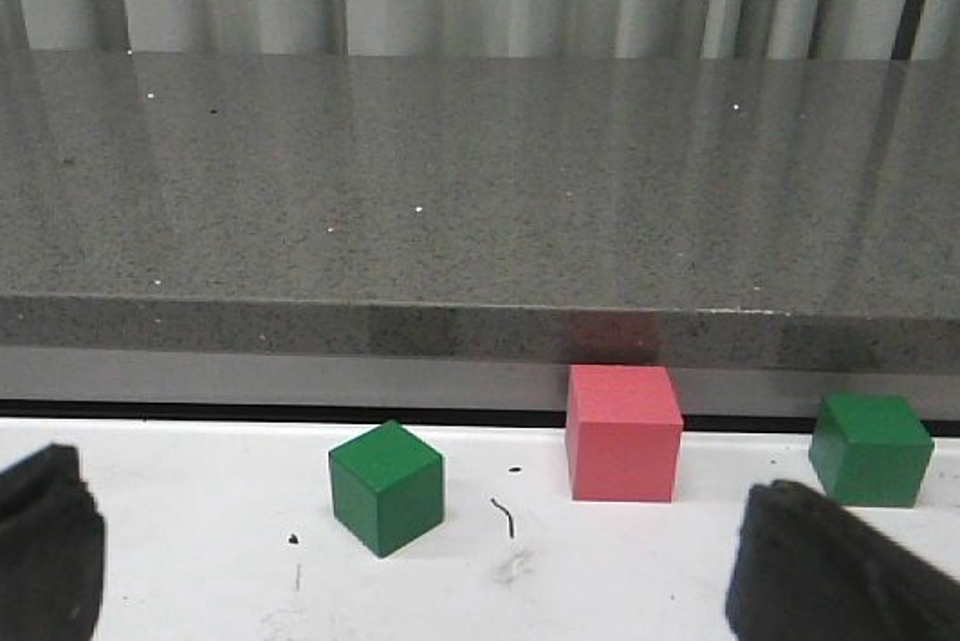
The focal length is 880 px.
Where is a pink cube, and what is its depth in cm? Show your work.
Pixel: (623, 425)
Opposite edges: (623, 498), (626, 367)
Size in pixels = sqrt((626 - 623)^2 + (498 - 367)^2) = 131 px
True size: about 8.0 cm
Depth = focal length * true size / size in pixels = 880 * 8.0 / 131 = 53.7 cm
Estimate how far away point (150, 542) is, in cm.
51.0
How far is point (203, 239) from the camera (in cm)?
63.9
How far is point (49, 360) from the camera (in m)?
0.60
